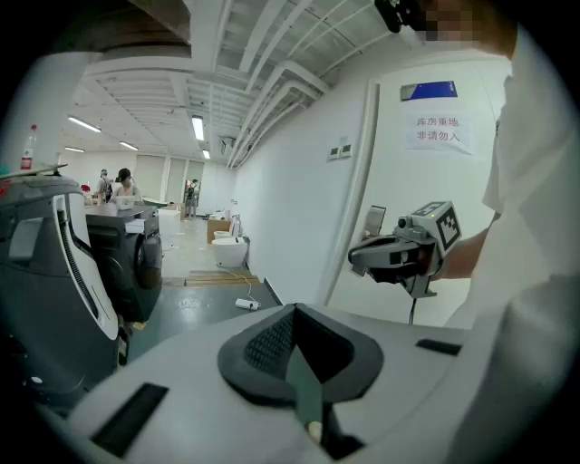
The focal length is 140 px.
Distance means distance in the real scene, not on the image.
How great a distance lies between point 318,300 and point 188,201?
20.392 feet

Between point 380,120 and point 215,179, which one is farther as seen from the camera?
point 215,179

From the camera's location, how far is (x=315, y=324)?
0.082 metres

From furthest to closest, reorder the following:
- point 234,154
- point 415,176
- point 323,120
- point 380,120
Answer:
point 234,154, point 323,120, point 380,120, point 415,176

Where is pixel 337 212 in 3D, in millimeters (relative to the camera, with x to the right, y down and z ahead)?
(281, -146, 835)

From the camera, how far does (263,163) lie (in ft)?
7.452

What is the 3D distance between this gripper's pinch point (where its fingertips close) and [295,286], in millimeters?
1132

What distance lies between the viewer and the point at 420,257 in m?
0.161

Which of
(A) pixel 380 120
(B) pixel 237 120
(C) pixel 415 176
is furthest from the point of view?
(B) pixel 237 120

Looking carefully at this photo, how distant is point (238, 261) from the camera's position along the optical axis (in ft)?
8.253

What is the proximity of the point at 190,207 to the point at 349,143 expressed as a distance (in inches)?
243.34

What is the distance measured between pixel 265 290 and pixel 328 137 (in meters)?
1.753

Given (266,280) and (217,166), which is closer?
(266,280)

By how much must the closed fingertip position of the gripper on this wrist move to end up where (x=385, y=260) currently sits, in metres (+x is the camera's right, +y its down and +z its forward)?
(0.121, -0.019, 0.059)

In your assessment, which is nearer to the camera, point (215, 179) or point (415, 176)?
point (415, 176)

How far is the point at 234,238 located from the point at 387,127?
2.781m

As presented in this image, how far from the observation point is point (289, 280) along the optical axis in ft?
4.172

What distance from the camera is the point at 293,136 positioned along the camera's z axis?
1417mm

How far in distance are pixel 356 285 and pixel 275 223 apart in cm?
116.6

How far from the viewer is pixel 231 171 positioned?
15.892ft

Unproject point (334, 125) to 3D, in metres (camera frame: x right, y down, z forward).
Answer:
(0.323, -0.852, 0.866)

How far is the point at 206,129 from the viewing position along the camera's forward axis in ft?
8.170

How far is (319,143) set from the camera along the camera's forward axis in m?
1.015

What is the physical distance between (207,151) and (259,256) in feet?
13.622

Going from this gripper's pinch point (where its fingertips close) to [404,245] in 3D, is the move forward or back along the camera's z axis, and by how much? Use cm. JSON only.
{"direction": "forward", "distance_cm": 5.6}

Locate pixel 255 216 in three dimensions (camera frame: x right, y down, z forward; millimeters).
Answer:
(-671, -346, 2364)

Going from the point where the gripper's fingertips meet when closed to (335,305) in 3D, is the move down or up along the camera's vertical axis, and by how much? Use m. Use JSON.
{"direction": "down", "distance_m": 0.366}
